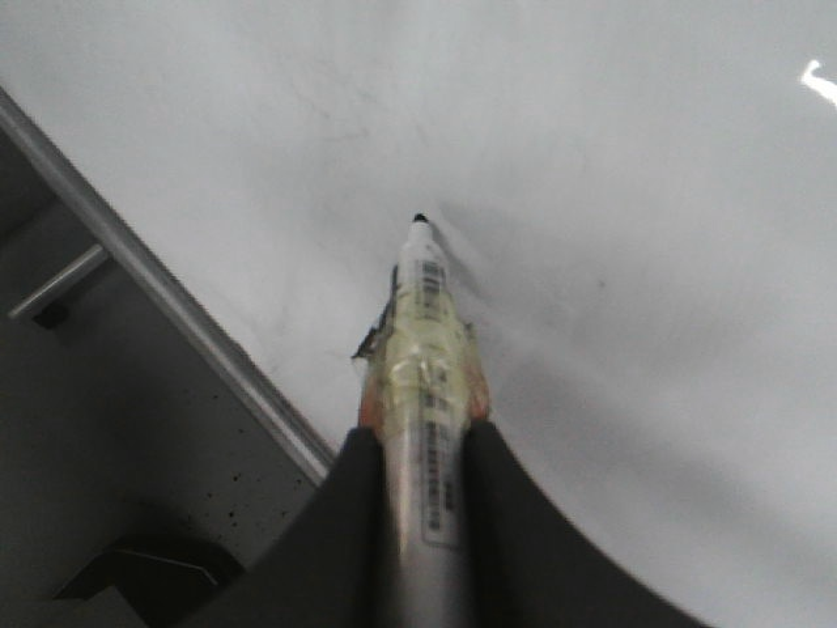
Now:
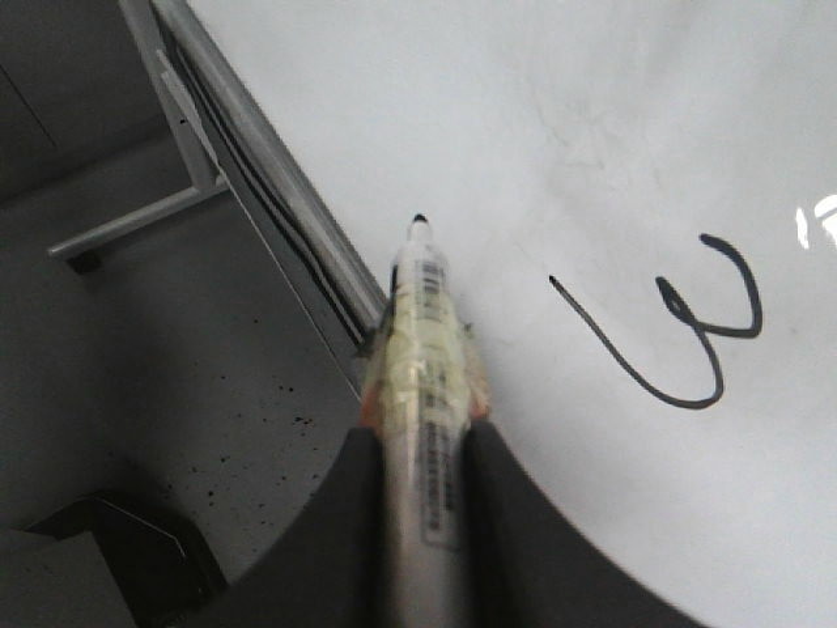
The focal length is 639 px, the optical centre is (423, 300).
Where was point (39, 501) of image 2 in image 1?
[67, 561]
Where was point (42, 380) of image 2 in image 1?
[40, 443]
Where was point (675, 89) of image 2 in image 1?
[407, 23]
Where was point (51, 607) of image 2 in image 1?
out of view
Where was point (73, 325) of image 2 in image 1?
[57, 382]
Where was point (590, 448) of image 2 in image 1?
hidden
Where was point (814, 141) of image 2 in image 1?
[562, 50]
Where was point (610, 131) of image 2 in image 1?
[362, 90]
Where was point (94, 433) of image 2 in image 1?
[103, 483]
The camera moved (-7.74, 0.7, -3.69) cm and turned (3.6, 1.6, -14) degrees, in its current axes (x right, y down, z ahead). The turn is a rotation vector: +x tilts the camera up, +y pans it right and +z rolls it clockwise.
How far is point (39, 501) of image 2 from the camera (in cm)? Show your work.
In image 1: (67, 561)
Lens distortion: small
With the camera's turn undone = (67, 561) rotated by (-3.6, -1.6, 14) degrees = (-26, 512)
Disparity in x = -26 - 39 = -65 px
Pixels from centre = -26 - 423 = -449 px
Depth = (focal length * move right - pixels from centre * move ahead) / disparity = (639 * (-7.74) - (-449) * (-3.69)) / (-65) = (-4945.86 - 1656.81) / (-65) = -6602.67 / (-65) = 101.6 cm
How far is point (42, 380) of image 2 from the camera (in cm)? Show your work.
In image 1: (40, 443)
Lens distortion: small
With the camera's turn undone = (40, 443) rotated by (-3.6, -1.6, 14) degrees = (-18, 386)
Disparity in x = -18 - 42 = -60 px
Pixels from centre = -18 - 423 = -441 px
Depth = (focal length * move right - pixels from centre * move ahead) / disparity = (639 * (-7.74) - (-441) * (-3.69)) / (-60) = (-4945.86 - 1627.29) / (-60) = -6573.15 / (-60) = 109.6 cm
